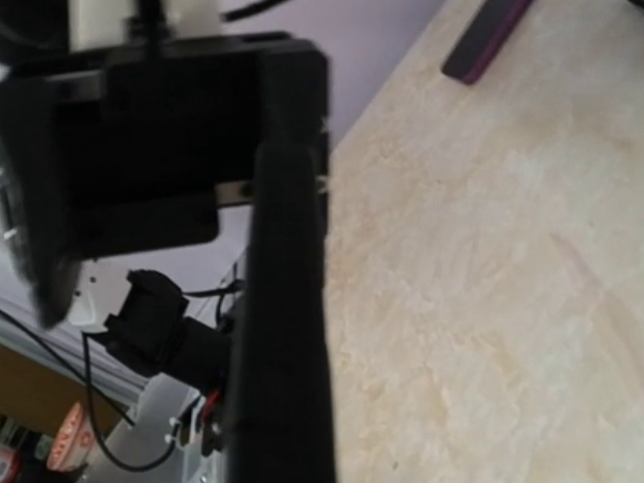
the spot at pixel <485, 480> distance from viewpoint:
33.2 cm.
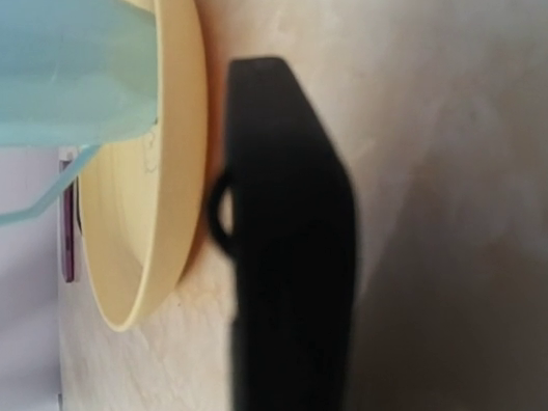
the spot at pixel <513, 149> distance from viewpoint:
8.9 cm.
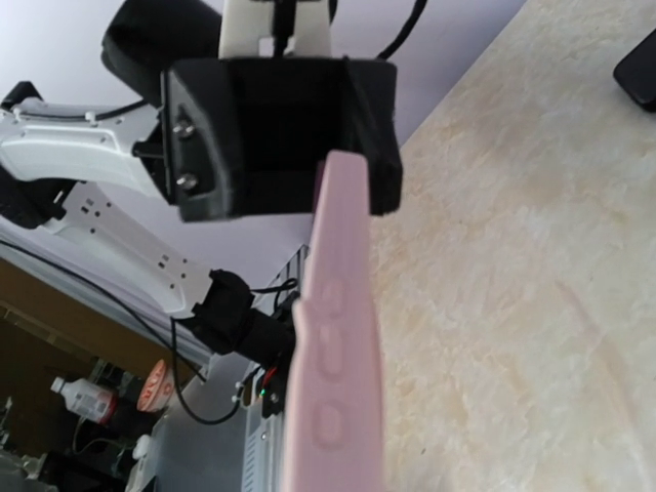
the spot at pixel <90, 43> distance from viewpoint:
66.5 cm.
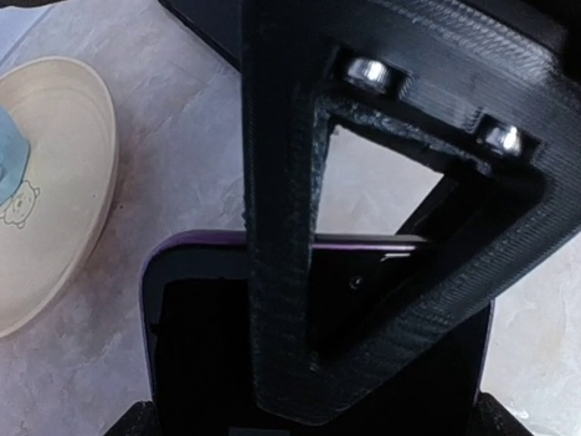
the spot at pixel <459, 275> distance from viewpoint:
6.5 cm.
